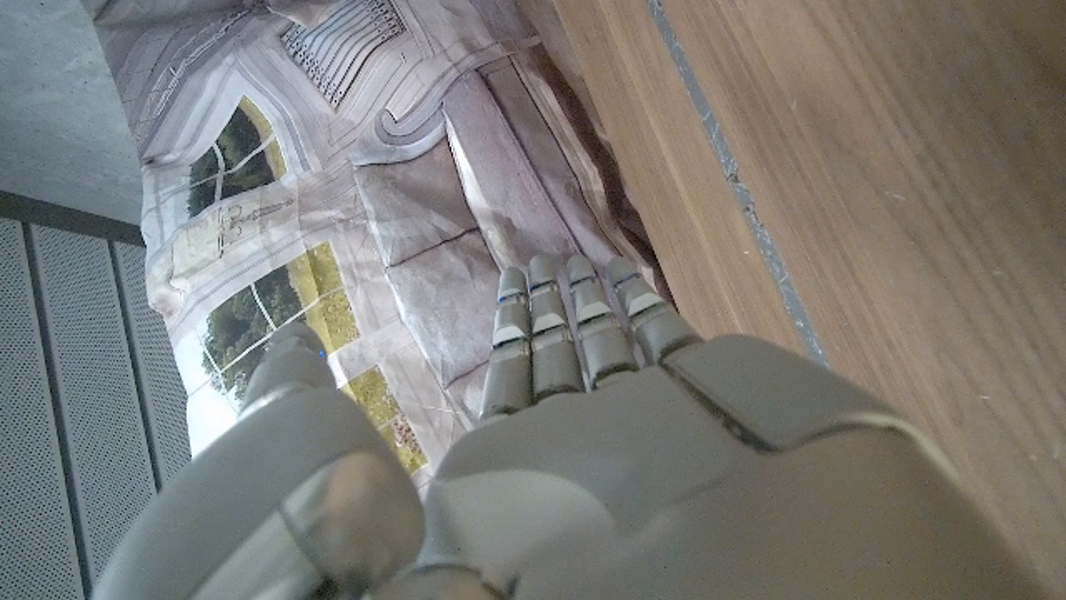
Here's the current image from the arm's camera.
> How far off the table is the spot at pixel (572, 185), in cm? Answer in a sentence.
Its height is 7.4 centimetres.
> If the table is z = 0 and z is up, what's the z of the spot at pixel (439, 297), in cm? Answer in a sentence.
It's 29.9 centimetres up.
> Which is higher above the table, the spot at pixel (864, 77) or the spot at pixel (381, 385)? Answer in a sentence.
It's the spot at pixel (381, 385).
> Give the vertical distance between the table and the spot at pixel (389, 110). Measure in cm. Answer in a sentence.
Its height is 29.7 centimetres.
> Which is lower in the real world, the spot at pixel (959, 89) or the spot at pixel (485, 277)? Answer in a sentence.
It's the spot at pixel (959, 89).
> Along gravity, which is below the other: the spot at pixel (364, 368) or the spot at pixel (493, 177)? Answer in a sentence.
It's the spot at pixel (493, 177).
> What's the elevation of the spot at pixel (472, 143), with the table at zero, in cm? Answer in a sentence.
Its height is 18.9 centimetres.
